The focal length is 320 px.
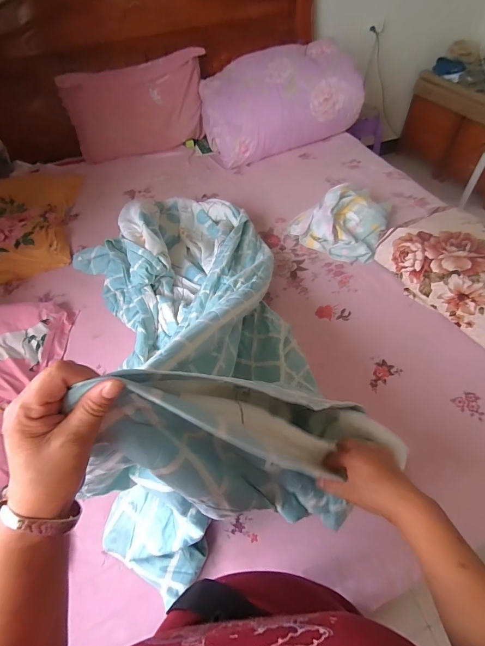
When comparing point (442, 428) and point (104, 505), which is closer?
point (104, 505)

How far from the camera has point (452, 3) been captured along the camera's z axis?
1635 mm

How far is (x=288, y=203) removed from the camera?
4.305ft

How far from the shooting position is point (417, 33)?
1745 mm

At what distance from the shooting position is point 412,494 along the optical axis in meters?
0.36

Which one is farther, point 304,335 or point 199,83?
point 199,83

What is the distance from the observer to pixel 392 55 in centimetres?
182.3

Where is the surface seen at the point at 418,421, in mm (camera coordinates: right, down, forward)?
(416, 233, 761)

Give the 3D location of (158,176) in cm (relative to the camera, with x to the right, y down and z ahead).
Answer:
(-39.6, -69.0, 151.2)

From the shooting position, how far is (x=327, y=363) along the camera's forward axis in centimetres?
84.9

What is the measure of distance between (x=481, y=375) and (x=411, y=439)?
0.25m

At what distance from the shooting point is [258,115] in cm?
136.7

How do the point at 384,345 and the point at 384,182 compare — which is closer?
the point at 384,345

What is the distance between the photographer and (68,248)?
3.894 feet

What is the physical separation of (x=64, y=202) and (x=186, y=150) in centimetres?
63.8

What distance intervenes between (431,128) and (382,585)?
2.43 m

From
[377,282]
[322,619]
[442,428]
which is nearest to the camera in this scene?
[322,619]

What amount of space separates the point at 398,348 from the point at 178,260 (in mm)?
735

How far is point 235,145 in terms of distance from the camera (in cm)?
140.3

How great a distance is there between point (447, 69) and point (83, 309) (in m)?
2.34

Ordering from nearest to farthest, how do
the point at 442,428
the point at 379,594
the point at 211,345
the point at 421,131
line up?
the point at 211,345
the point at 379,594
the point at 442,428
the point at 421,131

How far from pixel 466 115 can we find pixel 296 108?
1.18 meters

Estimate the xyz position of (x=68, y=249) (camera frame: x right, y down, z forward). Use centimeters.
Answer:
(-64.0, -27.2, 118.6)
